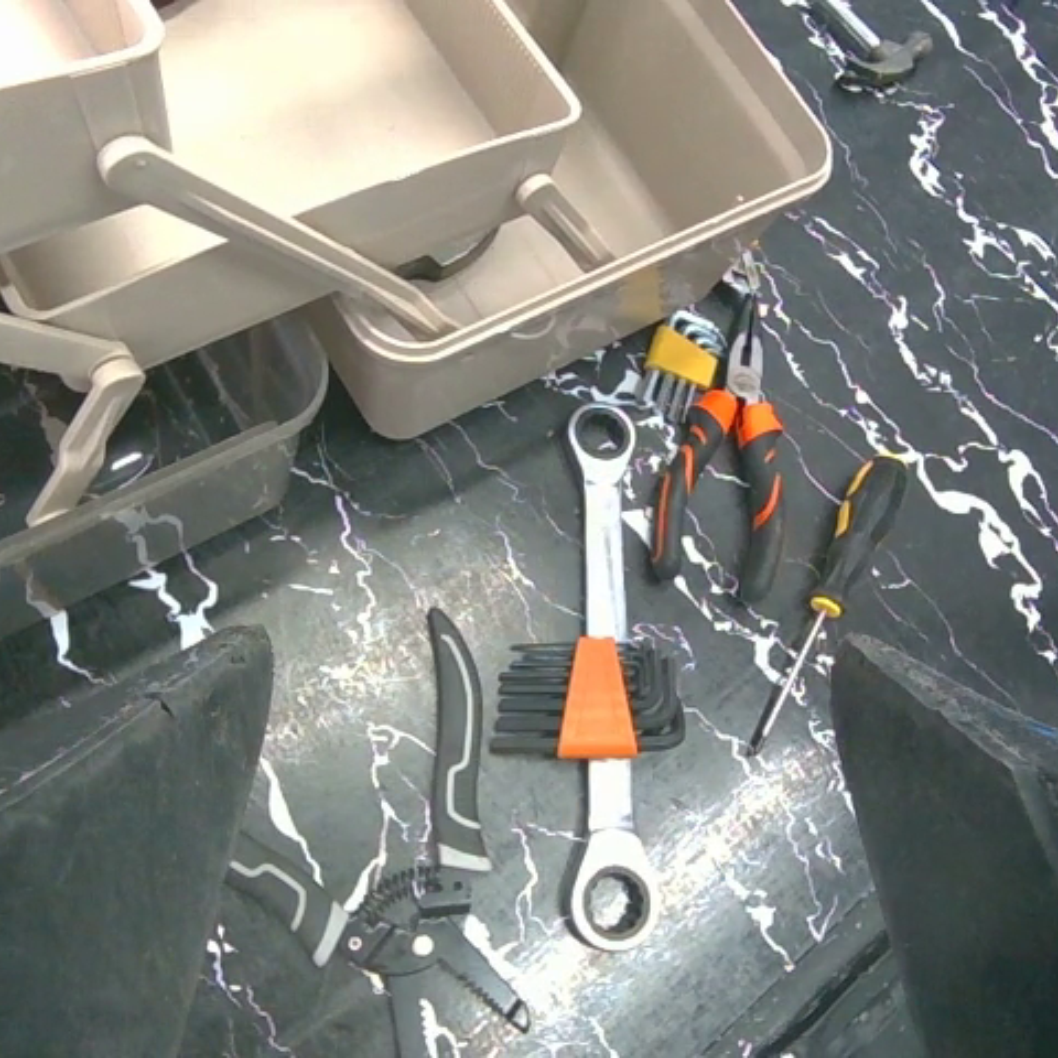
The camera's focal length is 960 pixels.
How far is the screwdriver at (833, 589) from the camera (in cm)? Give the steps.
Physical size ≈ 12.5 cm
Endpoints: (786, 701), (891, 456)
Apparent size = √((891 - 786)² + (701 - 456)²) = 267 px
Depth = focal length · physical size / apparent size = 960 · 12.5 / 267 = 44.9 cm
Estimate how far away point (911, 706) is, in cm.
11.7
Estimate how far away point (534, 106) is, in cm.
30.0
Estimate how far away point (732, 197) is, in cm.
43.1
